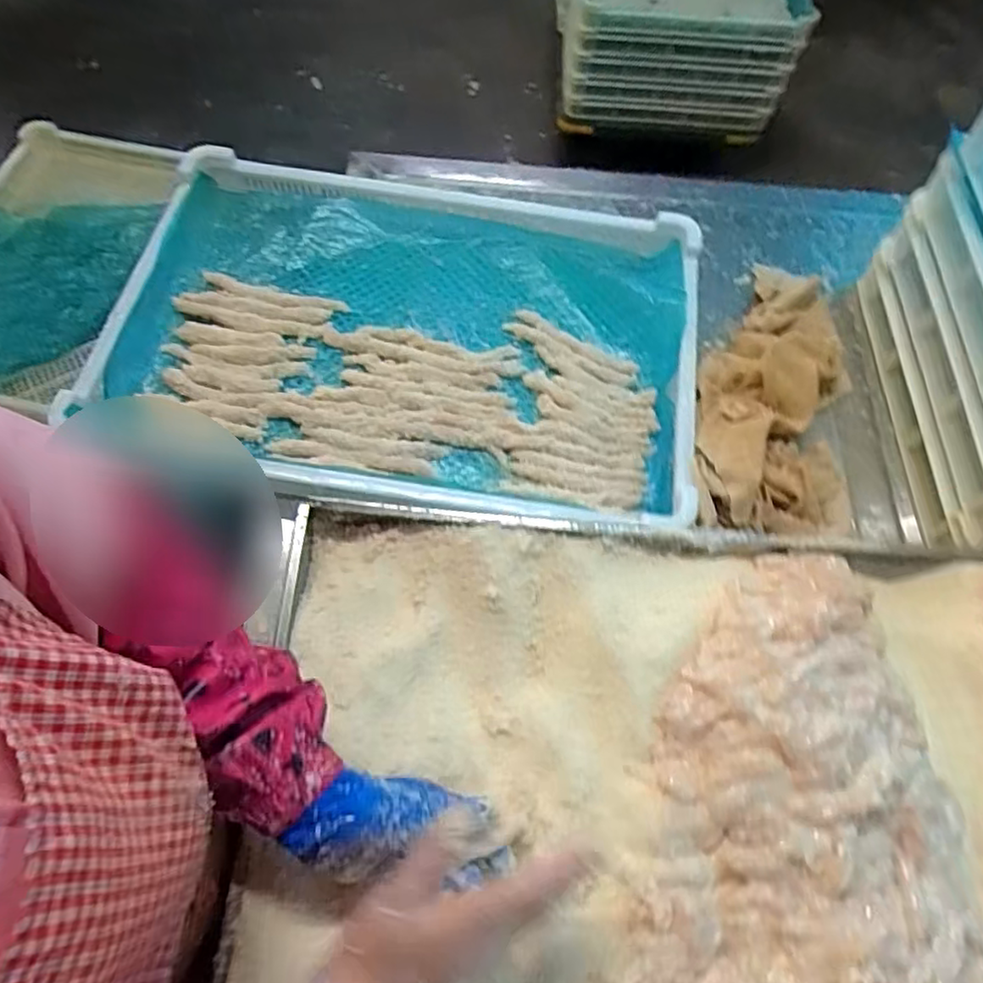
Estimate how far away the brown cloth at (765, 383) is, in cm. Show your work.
Edge pixels: (772, 267), (772, 533)
True span ≈ 27.3 cm
Span in the image = 533 - 267 = 266 px
Focal length ≈ 660 px
Depth = focal length · true span / span in the image = 660 · 27.3 / 266 = 67.7 cm
